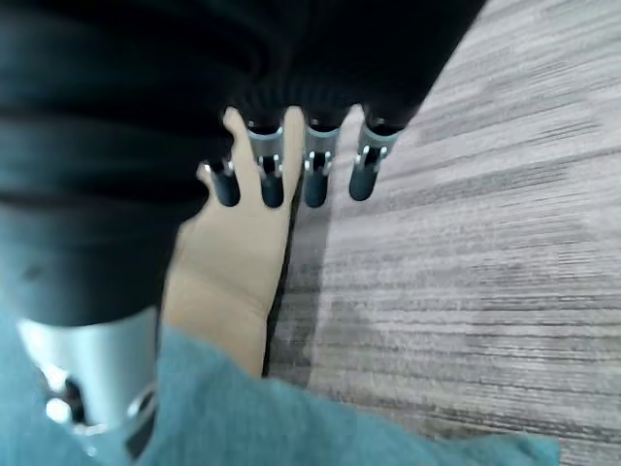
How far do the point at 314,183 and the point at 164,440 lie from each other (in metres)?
0.134

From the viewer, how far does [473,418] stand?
0.954ft

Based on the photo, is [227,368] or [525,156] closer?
[227,368]

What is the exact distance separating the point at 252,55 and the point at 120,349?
65 millimetres

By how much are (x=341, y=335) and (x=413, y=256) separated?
14.2cm

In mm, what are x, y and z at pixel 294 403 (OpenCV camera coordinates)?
(-1, 74, 147)

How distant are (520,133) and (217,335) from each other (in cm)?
48.3

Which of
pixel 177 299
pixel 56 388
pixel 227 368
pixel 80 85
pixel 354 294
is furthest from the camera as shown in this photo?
pixel 354 294

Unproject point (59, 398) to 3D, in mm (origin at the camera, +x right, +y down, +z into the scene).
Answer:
(-51, 32, 66)

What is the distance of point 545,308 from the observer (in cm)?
30.6

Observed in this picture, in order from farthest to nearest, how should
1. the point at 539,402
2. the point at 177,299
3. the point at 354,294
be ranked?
the point at 354,294, the point at 177,299, the point at 539,402

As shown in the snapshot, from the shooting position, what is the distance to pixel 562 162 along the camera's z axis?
369 millimetres

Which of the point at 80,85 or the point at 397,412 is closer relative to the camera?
the point at 80,85

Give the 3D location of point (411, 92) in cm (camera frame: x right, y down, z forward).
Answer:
(3.0, -4.0, 7.9)

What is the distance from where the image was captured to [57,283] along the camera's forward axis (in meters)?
0.056

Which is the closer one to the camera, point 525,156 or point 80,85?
point 80,85

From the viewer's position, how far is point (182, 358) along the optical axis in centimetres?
14.1

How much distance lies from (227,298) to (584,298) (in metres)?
0.386

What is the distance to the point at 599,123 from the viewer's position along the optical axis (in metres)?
0.369

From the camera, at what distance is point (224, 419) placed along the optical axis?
12.8 centimetres

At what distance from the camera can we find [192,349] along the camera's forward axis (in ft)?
0.492

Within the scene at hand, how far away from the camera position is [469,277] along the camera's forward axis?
1.173 ft

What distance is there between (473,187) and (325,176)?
0.336 m
